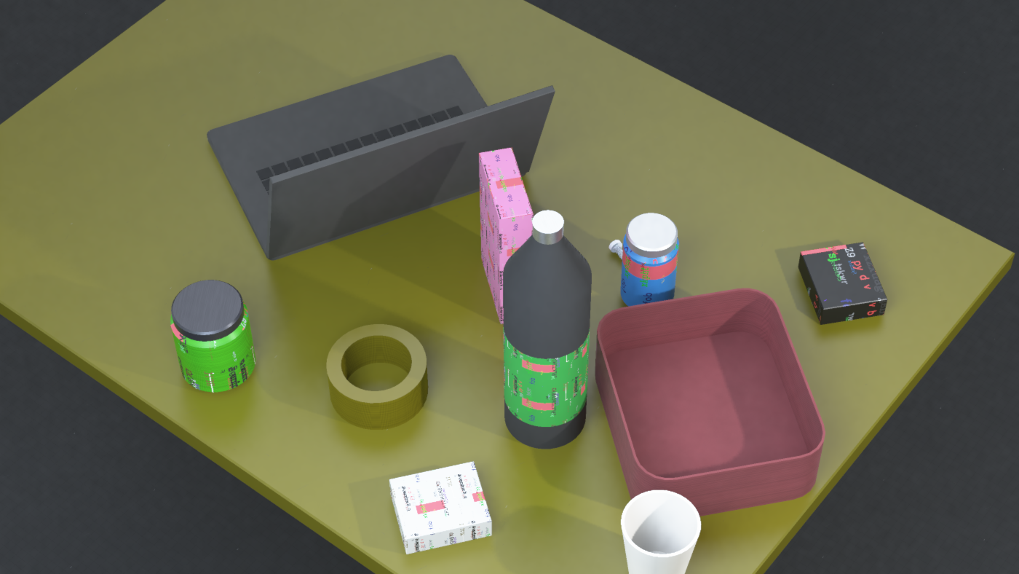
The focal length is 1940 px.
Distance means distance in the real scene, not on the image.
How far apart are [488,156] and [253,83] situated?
0.458m

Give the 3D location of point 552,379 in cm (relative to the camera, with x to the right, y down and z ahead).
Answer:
(4.3, 9.4, 196.7)

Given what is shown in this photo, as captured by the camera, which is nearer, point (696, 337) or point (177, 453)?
point (696, 337)

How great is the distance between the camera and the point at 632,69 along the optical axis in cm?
243.7

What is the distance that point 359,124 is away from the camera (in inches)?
92.90

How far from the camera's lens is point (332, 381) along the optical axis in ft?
6.757

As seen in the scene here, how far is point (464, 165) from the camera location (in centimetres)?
221.3

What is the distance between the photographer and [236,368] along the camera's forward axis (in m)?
2.088

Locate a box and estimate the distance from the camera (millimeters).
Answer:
[501, 216], 2038 millimeters

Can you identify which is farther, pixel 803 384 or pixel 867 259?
pixel 867 259

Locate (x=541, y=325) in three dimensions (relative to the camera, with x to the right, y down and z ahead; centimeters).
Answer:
(3.1, 3.8, 190.2)

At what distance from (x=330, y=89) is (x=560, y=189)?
33.0 centimetres

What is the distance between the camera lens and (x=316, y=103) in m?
2.383

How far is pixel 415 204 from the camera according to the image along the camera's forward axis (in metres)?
2.257

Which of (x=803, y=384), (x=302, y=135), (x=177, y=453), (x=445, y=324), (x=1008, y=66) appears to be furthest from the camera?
(x=1008, y=66)

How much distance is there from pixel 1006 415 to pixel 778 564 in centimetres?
43.6

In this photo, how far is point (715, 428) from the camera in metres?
2.072

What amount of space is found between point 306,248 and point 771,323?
0.542 m
